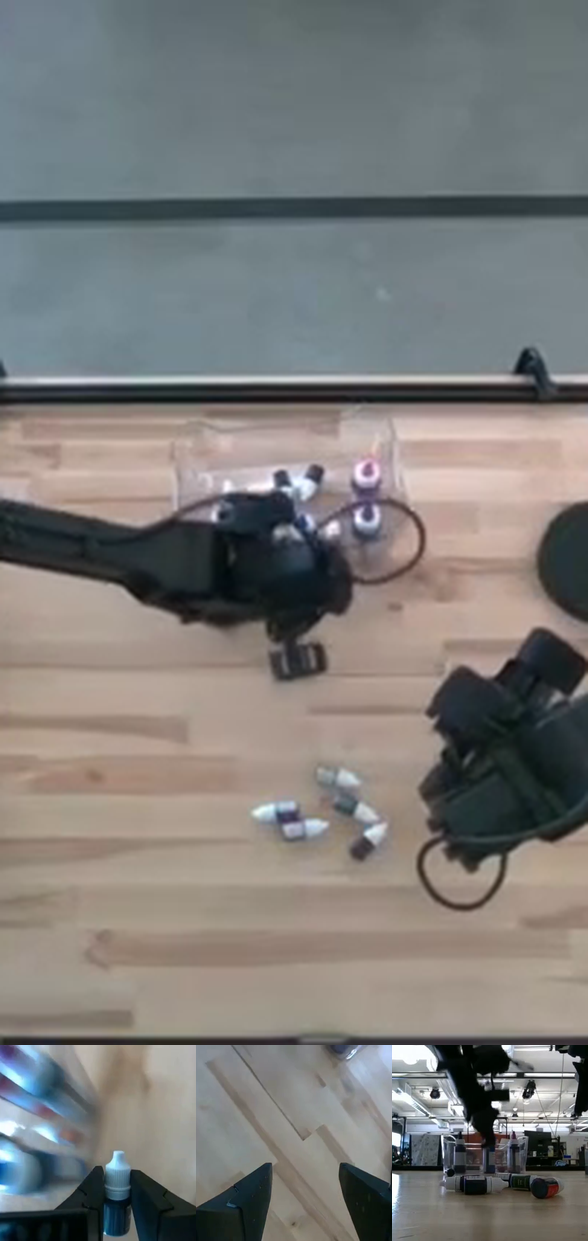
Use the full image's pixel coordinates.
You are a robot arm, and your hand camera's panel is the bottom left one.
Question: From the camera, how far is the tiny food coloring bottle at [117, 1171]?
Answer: The depth is 9.0 cm.

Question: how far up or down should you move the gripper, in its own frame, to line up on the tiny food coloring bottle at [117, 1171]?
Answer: About 1.2 cm up.

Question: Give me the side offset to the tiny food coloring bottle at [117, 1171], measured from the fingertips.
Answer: I'd say 0.3 cm left.

